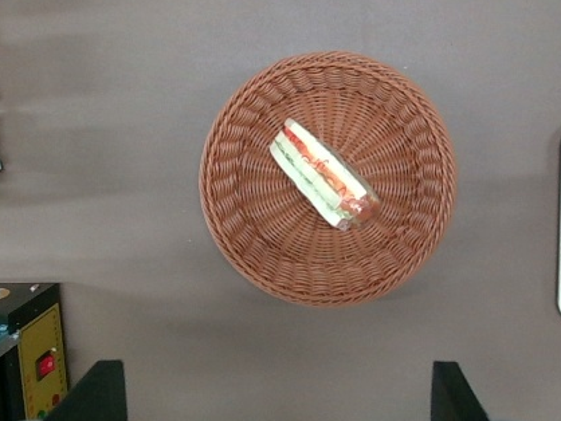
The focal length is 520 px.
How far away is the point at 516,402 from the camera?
25.92 inches

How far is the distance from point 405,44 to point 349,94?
0.294ft

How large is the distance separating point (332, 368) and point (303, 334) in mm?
57

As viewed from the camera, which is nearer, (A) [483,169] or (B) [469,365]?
(A) [483,169]

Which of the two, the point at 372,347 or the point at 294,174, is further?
the point at 372,347

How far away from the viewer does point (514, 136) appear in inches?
23.47

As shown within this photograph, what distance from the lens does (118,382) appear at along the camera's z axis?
0.144 meters

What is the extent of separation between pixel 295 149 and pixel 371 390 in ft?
1.074

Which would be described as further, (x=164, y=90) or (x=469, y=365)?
(x=469, y=365)

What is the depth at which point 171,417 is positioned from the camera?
683 mm

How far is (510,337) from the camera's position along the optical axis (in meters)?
0.639

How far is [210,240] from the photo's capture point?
2.108 ft

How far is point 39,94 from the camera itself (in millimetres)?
621

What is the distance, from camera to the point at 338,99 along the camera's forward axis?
0.586 metres

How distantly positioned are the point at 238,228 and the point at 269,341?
0.159 meters

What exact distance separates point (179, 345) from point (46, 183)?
0.254 meters

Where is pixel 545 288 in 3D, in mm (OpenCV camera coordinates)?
(331, 98, 625)

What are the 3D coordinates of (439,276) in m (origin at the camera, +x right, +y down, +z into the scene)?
(0.197, 0.082, 0.632)

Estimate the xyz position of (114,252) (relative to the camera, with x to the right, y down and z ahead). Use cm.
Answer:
(-20.0, 5.1, 65.1)

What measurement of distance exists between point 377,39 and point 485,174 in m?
0.205

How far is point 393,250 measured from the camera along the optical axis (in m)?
0.597
